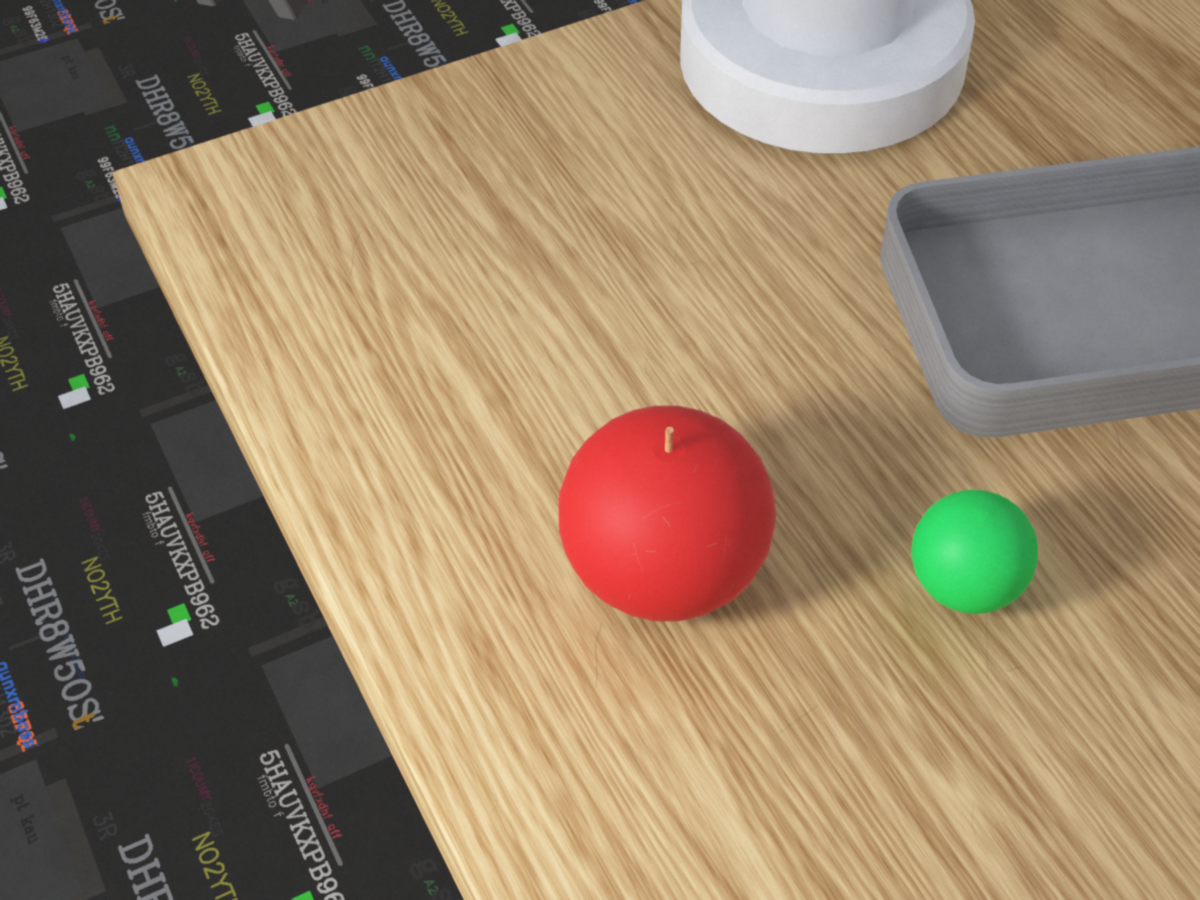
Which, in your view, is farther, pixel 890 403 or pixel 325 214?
pixel 325 214

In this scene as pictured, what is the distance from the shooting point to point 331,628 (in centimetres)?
63.5

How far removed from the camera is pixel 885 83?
738mm

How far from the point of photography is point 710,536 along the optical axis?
1.842ft

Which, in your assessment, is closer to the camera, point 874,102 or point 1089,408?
point 1089,408

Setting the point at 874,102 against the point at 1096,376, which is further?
the point at 874,102

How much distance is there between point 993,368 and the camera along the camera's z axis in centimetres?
67.8

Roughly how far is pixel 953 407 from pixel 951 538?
8.9 cm

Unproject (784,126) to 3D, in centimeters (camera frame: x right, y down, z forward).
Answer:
(8.0, -14.0, 75.1)

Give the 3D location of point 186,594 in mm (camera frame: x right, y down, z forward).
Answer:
(-406, 142, 1708)

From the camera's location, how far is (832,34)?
0.742 metres

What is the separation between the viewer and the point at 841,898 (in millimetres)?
542

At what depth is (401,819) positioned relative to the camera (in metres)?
1.552

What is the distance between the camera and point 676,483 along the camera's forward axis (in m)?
0.562

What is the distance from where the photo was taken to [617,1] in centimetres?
230.6

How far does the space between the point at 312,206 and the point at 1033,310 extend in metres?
0.305

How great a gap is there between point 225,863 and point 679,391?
100.1 centimetres

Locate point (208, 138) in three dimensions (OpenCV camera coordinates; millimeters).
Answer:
(-482, -383, 2137)

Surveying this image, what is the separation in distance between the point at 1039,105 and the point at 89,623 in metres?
1.185

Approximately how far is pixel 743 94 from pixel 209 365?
255 mm

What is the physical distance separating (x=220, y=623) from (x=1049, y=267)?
3.756 feet
